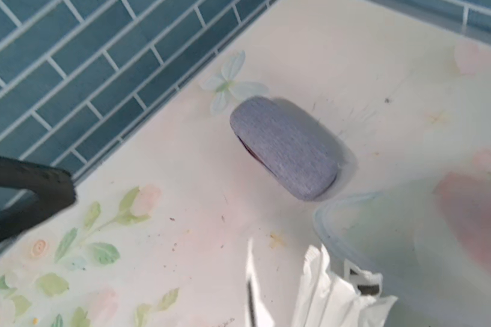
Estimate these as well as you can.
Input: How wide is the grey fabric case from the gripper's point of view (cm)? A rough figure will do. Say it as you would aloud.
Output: six centimetres
